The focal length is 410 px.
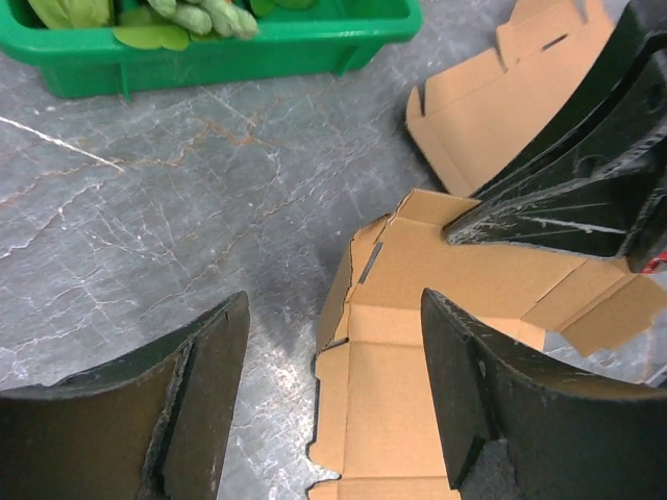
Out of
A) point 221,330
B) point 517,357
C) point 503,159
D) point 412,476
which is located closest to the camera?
point 517,357

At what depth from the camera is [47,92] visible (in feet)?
0.752

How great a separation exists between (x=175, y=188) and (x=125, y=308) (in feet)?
0.250

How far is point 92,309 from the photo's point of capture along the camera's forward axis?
214 mm

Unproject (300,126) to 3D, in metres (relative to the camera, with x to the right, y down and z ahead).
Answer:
(-0.028, -0.089, 0.292)

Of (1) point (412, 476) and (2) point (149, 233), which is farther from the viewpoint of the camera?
(1) point (412, 476)

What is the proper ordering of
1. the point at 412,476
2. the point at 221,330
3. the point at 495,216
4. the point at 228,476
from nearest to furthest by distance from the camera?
the point at 221,330 → the point at 495,216 → the point at 228,476 → the point at 412,476

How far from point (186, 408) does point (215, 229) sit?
0.572 feet

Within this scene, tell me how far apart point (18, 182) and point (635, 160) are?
28.3 cm

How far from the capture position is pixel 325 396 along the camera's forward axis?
25.1 cm

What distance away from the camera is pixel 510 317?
0.285 m

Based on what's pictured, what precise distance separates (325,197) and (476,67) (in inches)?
8.30

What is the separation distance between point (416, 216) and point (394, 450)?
0.153m

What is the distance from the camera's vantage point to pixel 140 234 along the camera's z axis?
232 millimetres

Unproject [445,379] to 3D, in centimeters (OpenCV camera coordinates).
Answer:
(3.0, 3.7, 11.6)

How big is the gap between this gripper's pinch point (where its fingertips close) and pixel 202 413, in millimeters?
62

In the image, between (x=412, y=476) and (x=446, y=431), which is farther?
(x=412, y=476)

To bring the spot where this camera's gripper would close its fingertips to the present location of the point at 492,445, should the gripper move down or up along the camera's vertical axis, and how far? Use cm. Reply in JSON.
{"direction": "down", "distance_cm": 2.0}

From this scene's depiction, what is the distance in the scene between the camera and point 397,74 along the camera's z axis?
0.344 metres

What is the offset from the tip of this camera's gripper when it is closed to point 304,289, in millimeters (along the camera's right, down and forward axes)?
(-20, 5, 116)

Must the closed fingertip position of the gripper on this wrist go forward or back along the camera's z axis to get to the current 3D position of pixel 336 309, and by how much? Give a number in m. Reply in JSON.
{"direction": "forward", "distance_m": 0.082}

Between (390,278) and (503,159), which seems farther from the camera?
(503,159)

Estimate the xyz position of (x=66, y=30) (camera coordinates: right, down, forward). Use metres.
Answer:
(-0.122, -0.098, 0.180)

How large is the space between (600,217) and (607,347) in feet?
0.481

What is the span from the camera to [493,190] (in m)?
0.192

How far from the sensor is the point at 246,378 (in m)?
0.237

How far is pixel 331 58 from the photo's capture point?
290 millimetres
